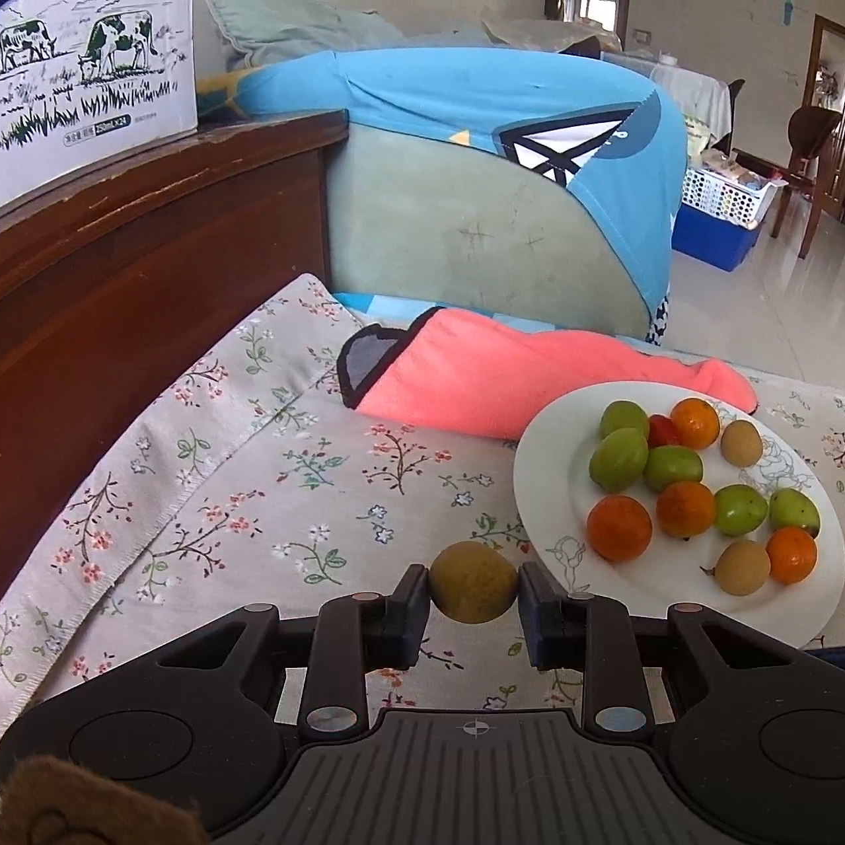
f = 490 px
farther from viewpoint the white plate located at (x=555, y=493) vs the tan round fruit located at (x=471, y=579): The white plate.
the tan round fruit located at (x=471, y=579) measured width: 1.0 inches.
